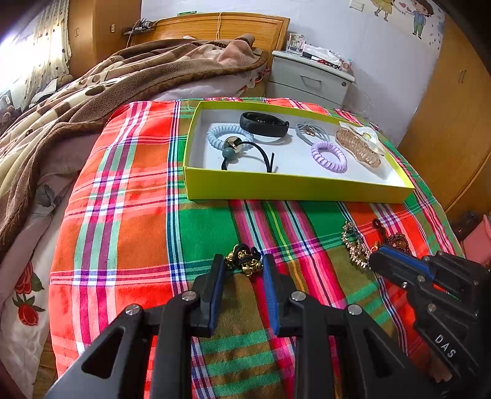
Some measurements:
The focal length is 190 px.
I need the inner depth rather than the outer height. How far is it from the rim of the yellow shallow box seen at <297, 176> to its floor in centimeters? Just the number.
3.1
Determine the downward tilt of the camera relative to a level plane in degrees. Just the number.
49
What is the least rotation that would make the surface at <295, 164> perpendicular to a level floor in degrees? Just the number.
90
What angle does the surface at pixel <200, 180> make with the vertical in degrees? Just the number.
0
